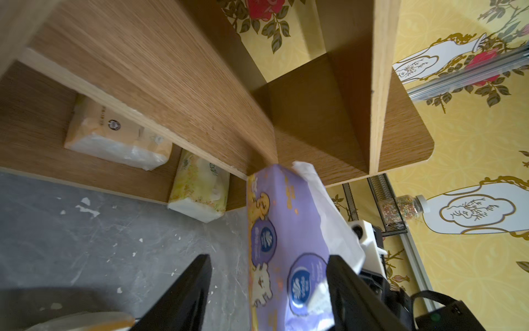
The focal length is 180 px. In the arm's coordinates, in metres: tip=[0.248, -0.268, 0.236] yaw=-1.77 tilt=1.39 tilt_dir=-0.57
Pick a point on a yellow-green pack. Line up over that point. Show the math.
Yellow-green pack: at (200, 189)
Where the gripper would land: (49, 293)
Error right in the image ≈ 0.080 m
Error up in the image ≈ 0.129 m
Image right, in the arm's axes = (cos(yaw), sin(yaw)) = (cos(-1.77), sin(-1.77)) = (-0.198, -0.980)
Image up, in the arm's axes = (-sin(yaw), cos(yaw)) = (0.980, -0.198)
Move = error right × image right + error up × image up = 0.080 × (-0.198, -0.980) + 0.129 × (0.980, -0.198) = (0.111, -0.104) m
Target = tip + move = (0.248, -0.268) + (0.111, -0.104) = (0.359, -0.372) m
Length of the move = √(0.111² + (-0.104)²) = 0.152 m
Lined up before the move (within 0.02 m)? 0.152 ≥ 0.02, so no
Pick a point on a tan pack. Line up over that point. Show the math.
Tan pack: at (114, 135)
Where the gripper would land: (49, 293)
Error right in the image ≈ -0.046 m (measured in the arm's xy plane; from this camera angle, the point appears right of the landing spot)
Error up in the image ≈ 0.126 m
Image right, in the arm's axes = (cos(yaw), sin(yaw)) = (cos(-1.77), sin(-1.77)) = (-0.198, -0.980)
Image up, in the arm's axes = (-sin(yaw), cos(yaw)) = (0.980, -0.198)
Move = error right × image right + error up × image up = -0.046 × (-0.198, -0.980) + 0.126 × (0.980, -0.198) = (0.133, 0.020) m
Target = tip + move = (0.248, -0.268) + (0.133, 0.020) = (0.381, -0.248) m
Length of the move = √(0.133² + 0.020²) = 0.134 m
Lined up before the move (within 0.02 m)? 0.134 ≥ 0.02, so no
